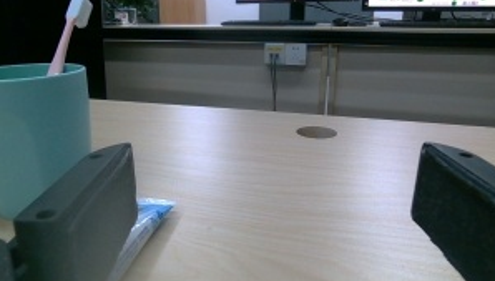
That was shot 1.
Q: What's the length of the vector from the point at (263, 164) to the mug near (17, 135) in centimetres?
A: 20.6cm
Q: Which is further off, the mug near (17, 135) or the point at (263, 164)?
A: The point at (263, 164)
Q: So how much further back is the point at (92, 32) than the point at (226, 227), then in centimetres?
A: 119.7cm
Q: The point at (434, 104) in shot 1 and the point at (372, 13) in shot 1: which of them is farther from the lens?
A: The point at (372, 13) in shot 1
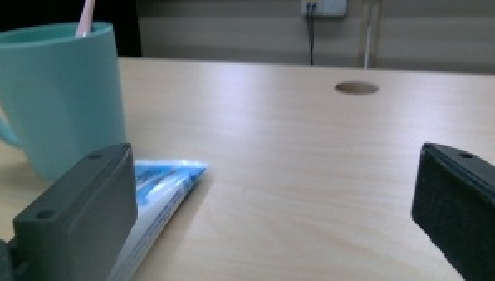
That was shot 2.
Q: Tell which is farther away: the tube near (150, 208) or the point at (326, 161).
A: The point at (326, 161)
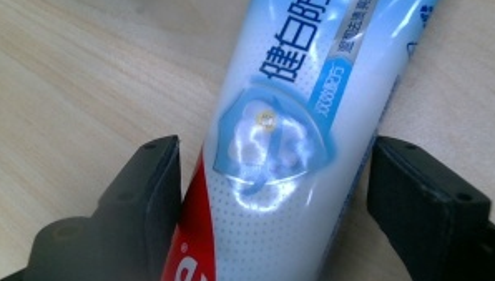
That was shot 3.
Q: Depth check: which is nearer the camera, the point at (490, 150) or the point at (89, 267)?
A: The point at (89, 267)
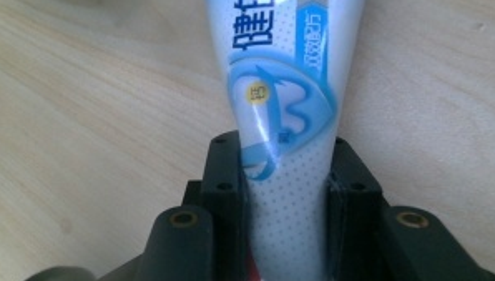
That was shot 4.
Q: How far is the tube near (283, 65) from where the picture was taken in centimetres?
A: 7.9cm
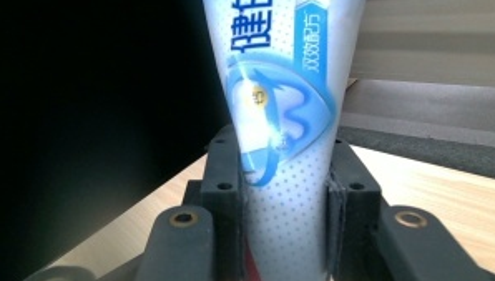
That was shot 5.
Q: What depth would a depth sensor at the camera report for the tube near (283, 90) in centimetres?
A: 8.4cm
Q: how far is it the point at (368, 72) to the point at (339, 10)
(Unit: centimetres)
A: 155.2cm
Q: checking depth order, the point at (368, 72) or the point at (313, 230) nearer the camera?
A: The point at (313, 230)
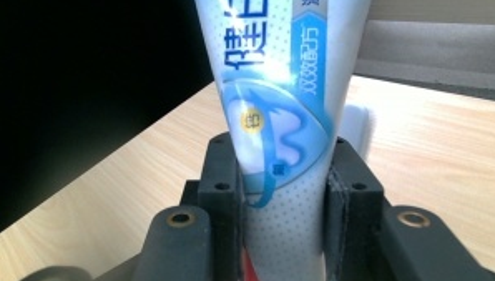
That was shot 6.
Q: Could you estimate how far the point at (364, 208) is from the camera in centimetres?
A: 7.7cm
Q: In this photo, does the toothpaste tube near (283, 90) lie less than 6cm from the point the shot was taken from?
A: No
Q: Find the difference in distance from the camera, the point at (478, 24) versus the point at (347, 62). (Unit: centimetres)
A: 111.0cm
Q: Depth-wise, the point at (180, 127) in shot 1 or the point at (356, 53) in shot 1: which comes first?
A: The point at (180, 127) in shot 1
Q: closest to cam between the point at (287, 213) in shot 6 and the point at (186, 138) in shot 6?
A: The point at (287, 213) in shot 6
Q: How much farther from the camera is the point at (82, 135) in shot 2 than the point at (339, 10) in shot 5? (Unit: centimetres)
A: 16.4cm
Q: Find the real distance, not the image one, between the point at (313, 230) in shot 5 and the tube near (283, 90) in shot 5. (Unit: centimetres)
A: 3.4cm
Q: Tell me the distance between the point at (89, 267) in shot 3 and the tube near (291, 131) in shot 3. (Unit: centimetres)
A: 5.6cm
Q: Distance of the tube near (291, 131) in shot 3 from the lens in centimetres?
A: 9.2cm
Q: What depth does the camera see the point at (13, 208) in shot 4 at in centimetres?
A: 15.5cm
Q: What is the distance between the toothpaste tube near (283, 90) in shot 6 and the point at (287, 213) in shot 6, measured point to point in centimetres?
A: 2.9cm
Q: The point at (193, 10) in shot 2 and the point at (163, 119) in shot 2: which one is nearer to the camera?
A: The point at (163, 119) in shot 2
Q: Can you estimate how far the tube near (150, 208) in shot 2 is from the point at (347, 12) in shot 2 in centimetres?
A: 135.7cm
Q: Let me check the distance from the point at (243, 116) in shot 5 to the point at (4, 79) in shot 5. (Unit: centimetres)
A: 97.9cm
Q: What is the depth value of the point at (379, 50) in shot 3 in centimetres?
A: 9.6cm
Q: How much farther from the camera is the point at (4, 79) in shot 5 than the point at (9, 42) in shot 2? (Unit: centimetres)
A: 59.8cm
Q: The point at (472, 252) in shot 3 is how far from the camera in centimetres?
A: 6.6cm
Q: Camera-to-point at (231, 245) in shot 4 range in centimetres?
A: 7.5cm
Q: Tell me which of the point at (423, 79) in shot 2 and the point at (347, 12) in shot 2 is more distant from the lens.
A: The point at (347, 12) in shot 2
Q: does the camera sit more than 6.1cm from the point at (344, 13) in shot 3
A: Yes
